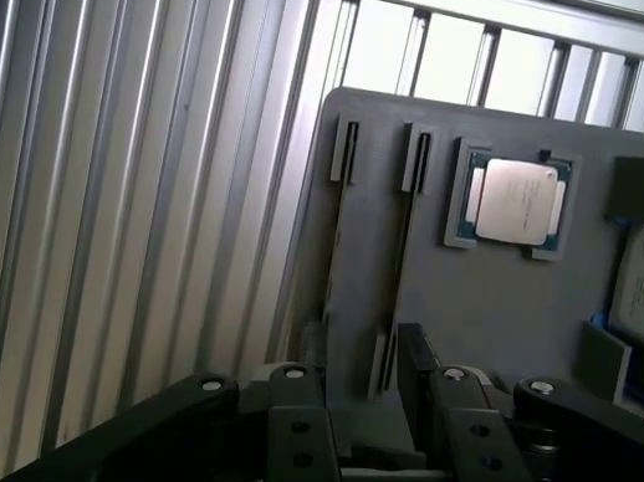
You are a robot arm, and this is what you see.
Q: width check, the square silver processor chip vs 5.1 cm: is it wider
(yes/no)
A: no
Q: Estimate the camera's range to the square silver processor chip. Report lengths in centimeters. Just the number.
A: 25.2
